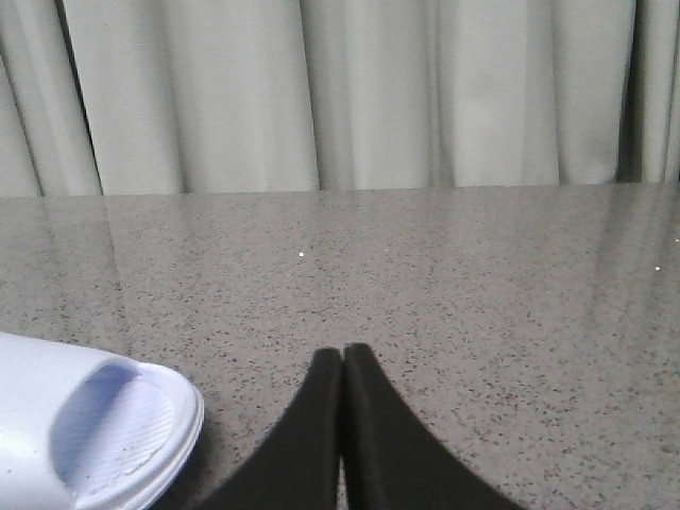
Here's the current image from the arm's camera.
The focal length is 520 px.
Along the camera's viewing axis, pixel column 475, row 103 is 0.613 m out.
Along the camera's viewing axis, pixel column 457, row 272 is 0.403 m out.
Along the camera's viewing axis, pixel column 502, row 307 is 0.349 m out.
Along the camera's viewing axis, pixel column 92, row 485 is 0.197 m out.
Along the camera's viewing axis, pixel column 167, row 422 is 0.218 m out.
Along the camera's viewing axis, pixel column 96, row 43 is 0.575 m out.
